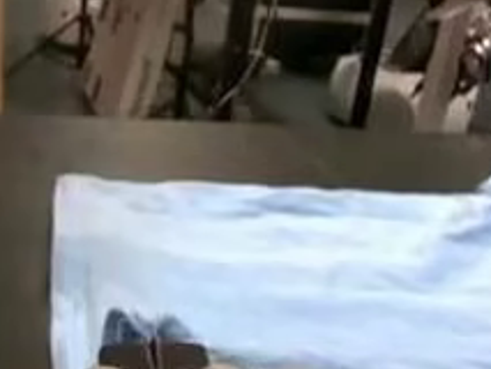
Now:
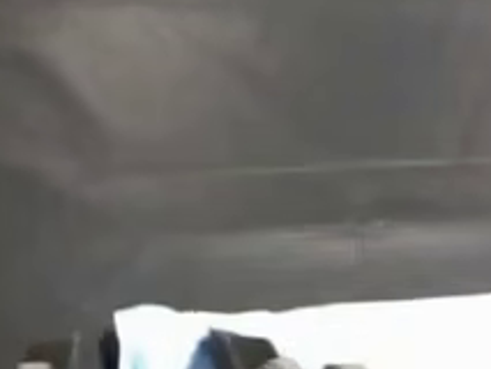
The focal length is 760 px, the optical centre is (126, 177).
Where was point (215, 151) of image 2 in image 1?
[50, 196]
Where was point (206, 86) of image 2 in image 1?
[55, 169]
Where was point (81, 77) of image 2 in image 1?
out of view
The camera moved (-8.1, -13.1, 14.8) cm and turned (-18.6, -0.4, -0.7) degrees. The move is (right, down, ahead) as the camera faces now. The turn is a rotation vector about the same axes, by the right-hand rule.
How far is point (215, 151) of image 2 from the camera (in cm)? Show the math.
Match in image 1: (50, 196)
Lens distortion: small
Without the rotation = (50, 196) rotated by (18.6, 0.4, 0.7) degrees = (53, -59)
Parallax in y = -59 - 151 = -210 px
Pixels from centre = -59 - 177 = -236 px
Depth = (focal length × move down - pixels from centre × move ahead) / parallax = (760 × (-13.1) - (-236) × 14.8) / (-210) = (-9956 - (-3492.8)) / (-210) = -6463.2 / (-210) = 30.8 cm
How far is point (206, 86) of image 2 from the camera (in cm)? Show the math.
Match in image 1: (55, 169)
Lens distortion: small
Without the rotation = (55, 169) rotated by (18.6, 0.4, 0.7) degrees = (58, -89)
Parallax in y = -89 - 86 = -175 px
Pixels from centre = -89 - 177 = -266 px
Depth = (focal length × move down - pixels from centre × move ahead) / parallax = (760 × (-13.1) - (-266) × 14.8) / (-175) = (-9956 - (-3936.8)) / (-175) = -6019.2 / (-175) = 34.4 cm
